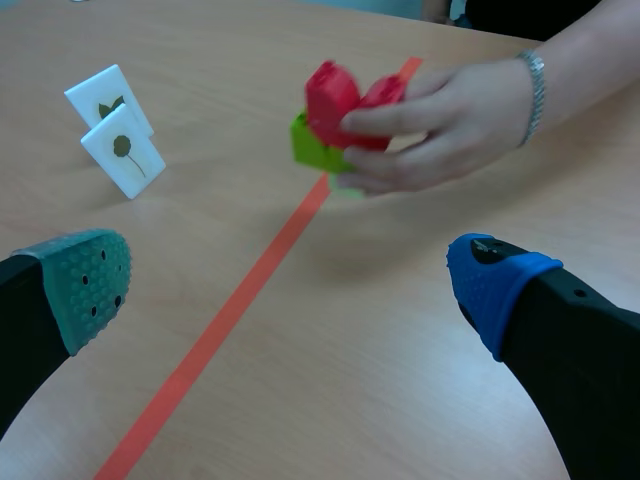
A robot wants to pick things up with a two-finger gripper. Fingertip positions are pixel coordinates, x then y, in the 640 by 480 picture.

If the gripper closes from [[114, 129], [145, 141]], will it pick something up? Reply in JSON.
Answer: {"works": true}

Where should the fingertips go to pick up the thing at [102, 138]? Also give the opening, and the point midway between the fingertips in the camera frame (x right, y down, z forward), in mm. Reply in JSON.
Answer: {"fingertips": [[90, 172], [147, 119]], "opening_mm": 83, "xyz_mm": [-207, -94, 390]}

